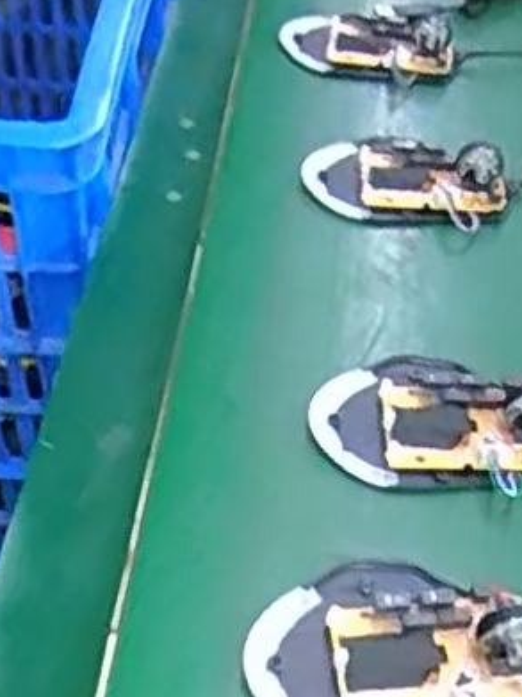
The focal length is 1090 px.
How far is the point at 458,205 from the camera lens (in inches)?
22.99

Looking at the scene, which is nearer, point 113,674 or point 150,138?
point 113,674

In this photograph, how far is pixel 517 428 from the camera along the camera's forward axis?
1.541 feet

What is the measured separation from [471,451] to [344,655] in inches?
4.29

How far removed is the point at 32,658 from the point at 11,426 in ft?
1.005

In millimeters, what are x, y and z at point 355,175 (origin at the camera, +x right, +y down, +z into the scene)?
(53, -96, 604)

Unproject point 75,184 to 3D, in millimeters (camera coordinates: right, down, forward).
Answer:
(-92, -82, 550)

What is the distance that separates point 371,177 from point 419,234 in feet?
0.145

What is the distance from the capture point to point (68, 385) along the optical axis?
48.4 cm

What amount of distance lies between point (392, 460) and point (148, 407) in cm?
10.8

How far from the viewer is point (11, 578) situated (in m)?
0.429

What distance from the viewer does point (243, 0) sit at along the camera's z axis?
74.9 cm

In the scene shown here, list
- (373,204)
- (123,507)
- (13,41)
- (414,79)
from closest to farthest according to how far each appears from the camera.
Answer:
(123,507)
(373,204)
(414,79)
(13,41)

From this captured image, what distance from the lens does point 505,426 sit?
0.473m

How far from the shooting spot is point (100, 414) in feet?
1.563

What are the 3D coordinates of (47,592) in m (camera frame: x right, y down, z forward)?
(-0.081, 0.093, 0.429)

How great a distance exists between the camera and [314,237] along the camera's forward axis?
57.9 cm

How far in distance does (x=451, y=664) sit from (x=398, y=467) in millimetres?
93

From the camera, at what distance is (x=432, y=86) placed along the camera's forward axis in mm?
679

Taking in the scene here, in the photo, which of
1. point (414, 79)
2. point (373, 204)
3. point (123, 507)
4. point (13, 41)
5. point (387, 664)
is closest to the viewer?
point (387, 664)

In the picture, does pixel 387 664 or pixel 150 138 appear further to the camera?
pixel 150 138

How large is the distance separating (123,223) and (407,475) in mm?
214
